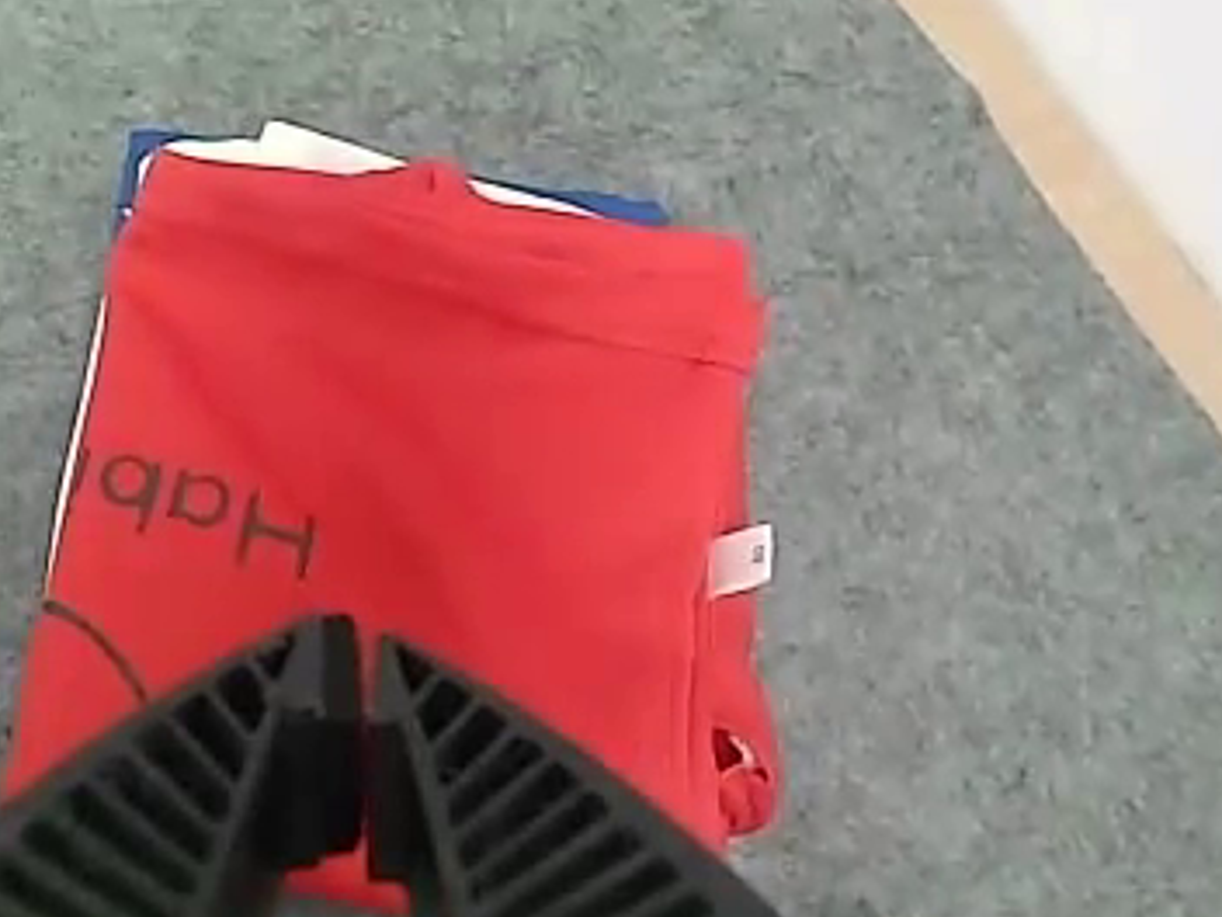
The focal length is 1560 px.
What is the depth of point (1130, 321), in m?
0.49
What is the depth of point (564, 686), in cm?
33.0
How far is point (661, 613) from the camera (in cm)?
33.9
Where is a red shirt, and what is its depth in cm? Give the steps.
Location: (411, 477)
Edge pixels: (67, 449), (746, 505)
Span in the image = √((746 - 67)² + (505 - 449)²) = 681 px
Physical span ≈ 15.2 cm
Distance from the camera = focal length · physical span / span in the image = 1560 · 15.2 / 681 = 34.8 cm
